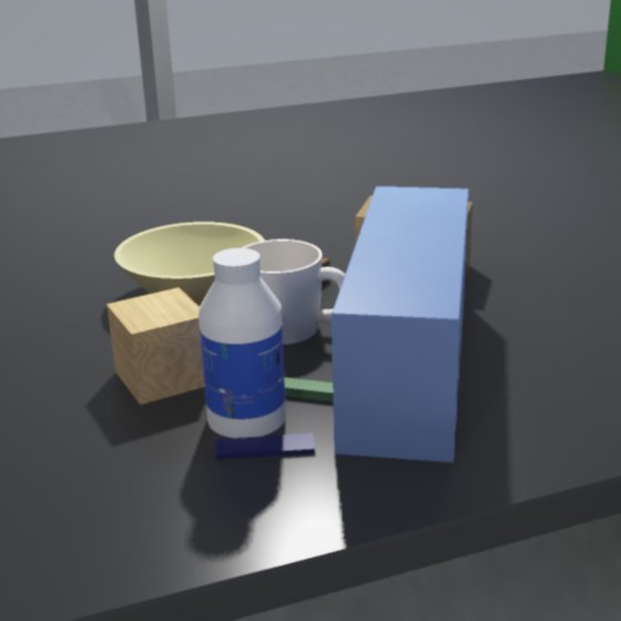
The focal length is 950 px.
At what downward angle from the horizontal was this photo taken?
~25°.
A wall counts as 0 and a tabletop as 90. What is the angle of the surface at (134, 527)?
~90°.
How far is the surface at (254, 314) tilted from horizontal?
~59°.
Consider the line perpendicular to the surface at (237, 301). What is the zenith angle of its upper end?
~59°.
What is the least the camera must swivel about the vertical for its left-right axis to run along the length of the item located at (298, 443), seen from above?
~4°.
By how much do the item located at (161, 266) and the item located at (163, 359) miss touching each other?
~4 centimeters.
